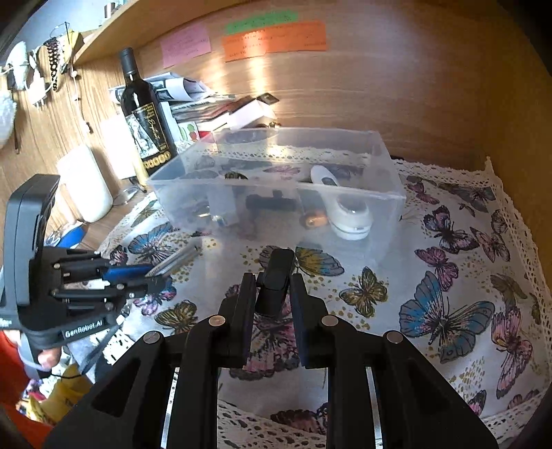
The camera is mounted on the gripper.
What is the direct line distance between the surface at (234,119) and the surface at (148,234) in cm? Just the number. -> 25.0
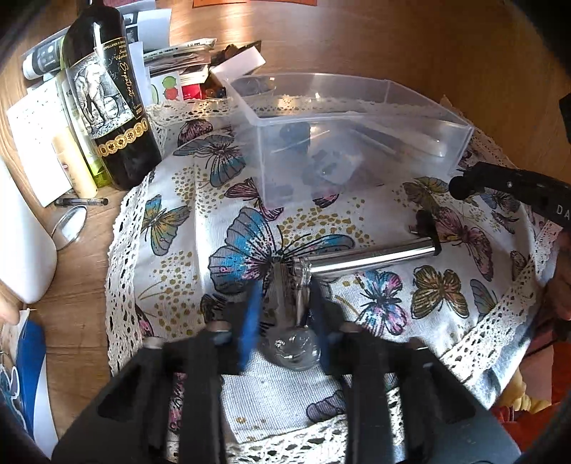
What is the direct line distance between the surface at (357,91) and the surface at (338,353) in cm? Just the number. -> 32.9
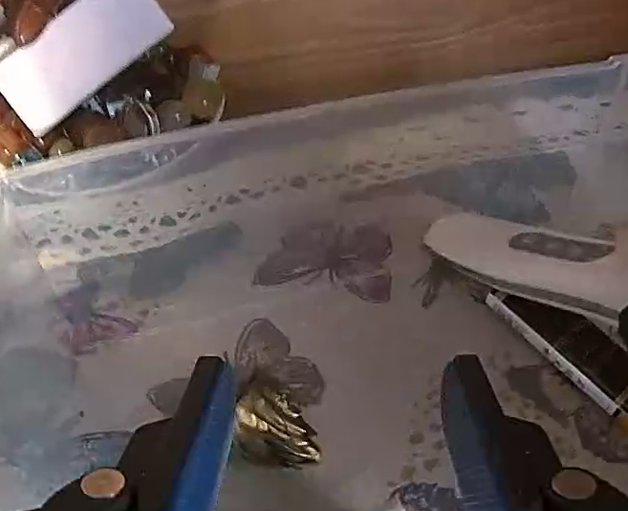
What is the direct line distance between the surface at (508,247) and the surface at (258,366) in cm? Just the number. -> 9.7
